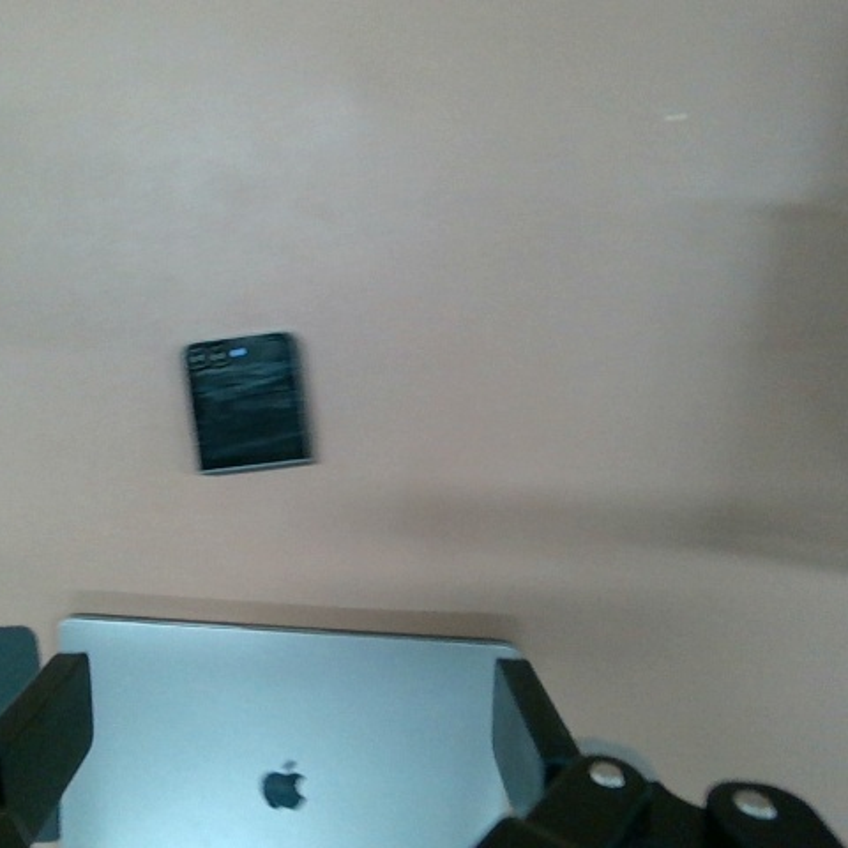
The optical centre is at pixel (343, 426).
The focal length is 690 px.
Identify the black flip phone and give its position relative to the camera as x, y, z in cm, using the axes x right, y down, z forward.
(-6.2, -2.9, 43.6)
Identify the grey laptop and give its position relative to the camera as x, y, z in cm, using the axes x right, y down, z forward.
(-6.6, 21.0, 46.0)
